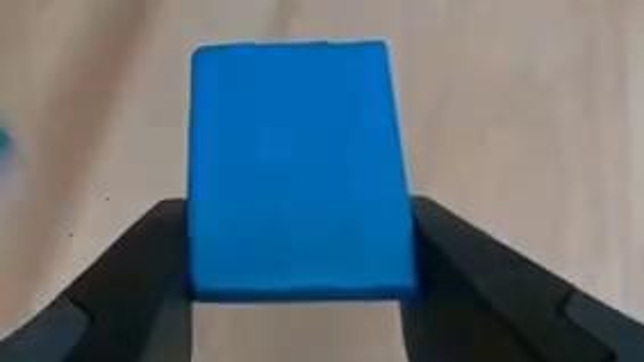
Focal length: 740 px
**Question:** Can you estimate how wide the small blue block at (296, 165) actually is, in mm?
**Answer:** 28 mm

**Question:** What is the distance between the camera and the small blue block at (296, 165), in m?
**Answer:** 0.097 m

